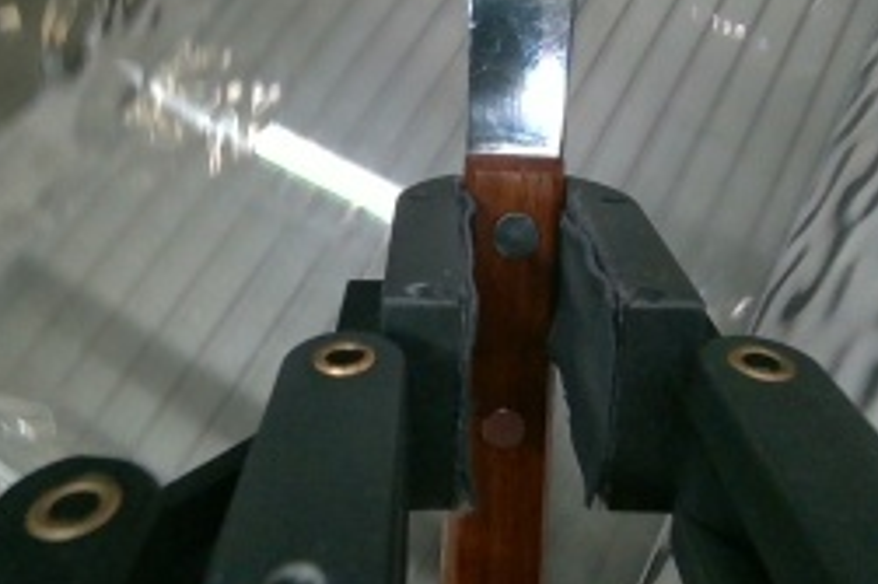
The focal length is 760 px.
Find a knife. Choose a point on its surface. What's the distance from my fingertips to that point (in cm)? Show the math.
Where the fingertips would meet: pixel (493, 226), depth ≈ 11.2 cm
Knife: pixel (522, 19), depth ≈ 8.5 cm
Forward = object depth - fingertip depth = 8.5 - 11.2 = -2.7 cm
Right of the fingertips ≈ 0.1 cm
Down from the fingertips ≈ -2.5 cm
Straight-line distance = sqrt(forward^2 + right^2 + down^2) = sqrt((-2.7)^2 + 0.1^2 + (-2.5)^2) = 3.7 cm
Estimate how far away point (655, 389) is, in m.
0.071
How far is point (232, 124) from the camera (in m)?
0.180
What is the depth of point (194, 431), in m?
0.157
